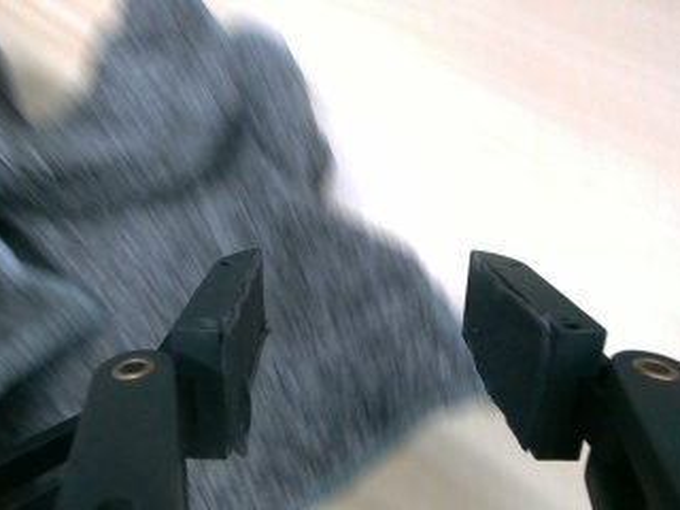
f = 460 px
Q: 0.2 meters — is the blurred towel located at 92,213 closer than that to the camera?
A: yes
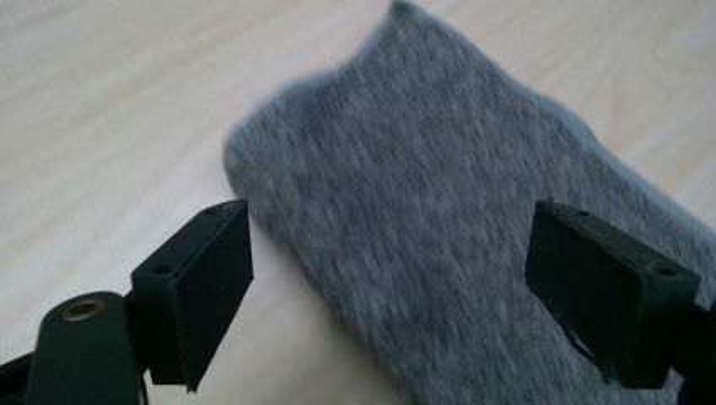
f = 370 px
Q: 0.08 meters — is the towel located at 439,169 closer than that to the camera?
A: no
